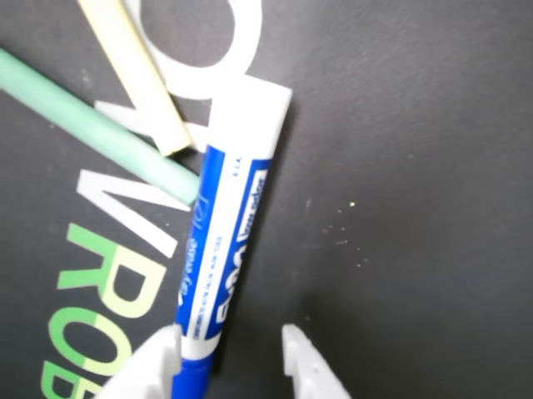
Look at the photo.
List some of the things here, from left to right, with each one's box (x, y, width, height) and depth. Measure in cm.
1. green chalk stick: [0, 48, 199, 156]; 7.9 cm
2. yellow chalk stick: [78, 0, 114, 155]; 7.3 cm
3. blue dry erase marker: [172, 76, 119, 323]; 6.6 cm

